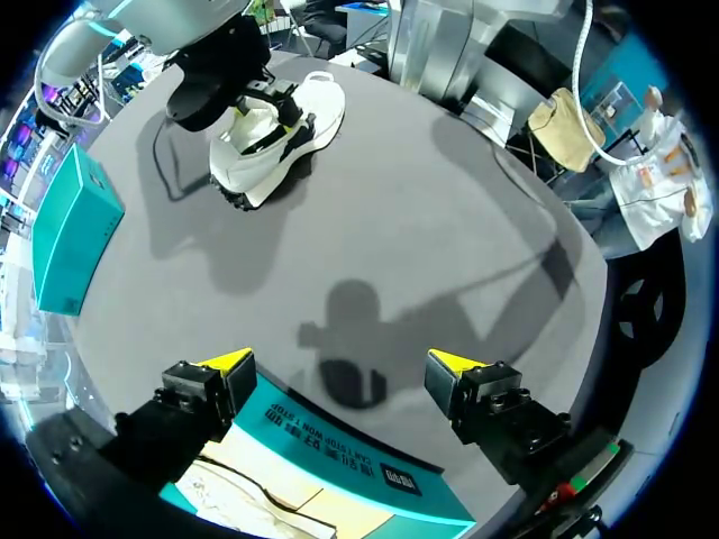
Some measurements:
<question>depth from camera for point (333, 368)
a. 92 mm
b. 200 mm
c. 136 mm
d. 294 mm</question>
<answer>d</answer>
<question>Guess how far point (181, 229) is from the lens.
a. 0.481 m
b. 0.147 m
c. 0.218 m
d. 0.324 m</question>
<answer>d</answer>
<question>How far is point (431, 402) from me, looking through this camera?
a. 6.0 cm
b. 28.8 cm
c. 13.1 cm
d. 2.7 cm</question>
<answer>b</answer>
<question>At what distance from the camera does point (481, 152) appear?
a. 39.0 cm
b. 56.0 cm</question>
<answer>a</answer>
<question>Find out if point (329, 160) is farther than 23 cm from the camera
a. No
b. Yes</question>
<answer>b</answer>
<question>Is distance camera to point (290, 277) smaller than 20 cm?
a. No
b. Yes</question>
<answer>a</answer>
